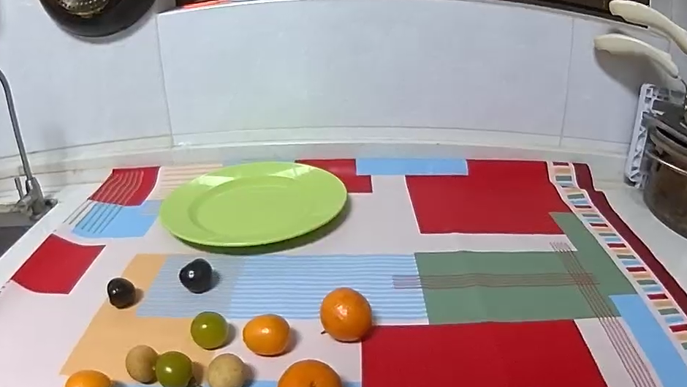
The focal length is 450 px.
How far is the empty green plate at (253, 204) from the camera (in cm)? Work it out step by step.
True span ≈ 22.0 cm
Edges: (159, 215), (349, 194)
Span in pixels = √((349 − 159)² + (215 − 194)²) = 191 px
Depth = focal length × true span / span in pixels = 450 × 22.0 / 191 = 51.8 cm
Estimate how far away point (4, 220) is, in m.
0.606
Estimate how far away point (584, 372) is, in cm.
29.1
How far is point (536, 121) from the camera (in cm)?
57.8
